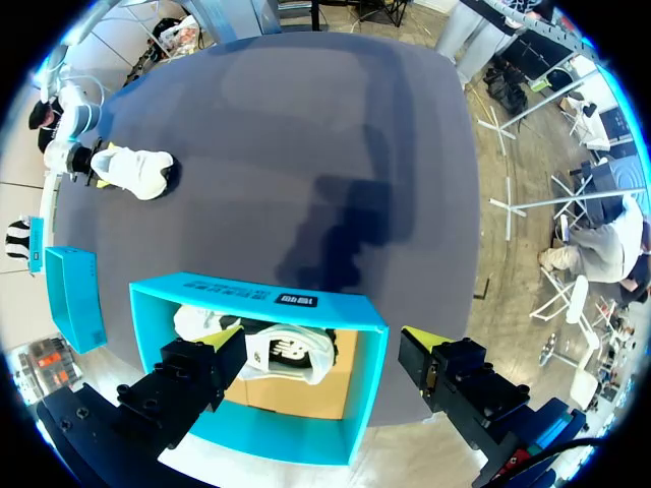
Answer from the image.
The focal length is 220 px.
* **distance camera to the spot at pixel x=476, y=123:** 109 cm
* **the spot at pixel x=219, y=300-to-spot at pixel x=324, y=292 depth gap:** 12 cm
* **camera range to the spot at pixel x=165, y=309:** 31 cm
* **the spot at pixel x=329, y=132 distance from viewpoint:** 35 cm
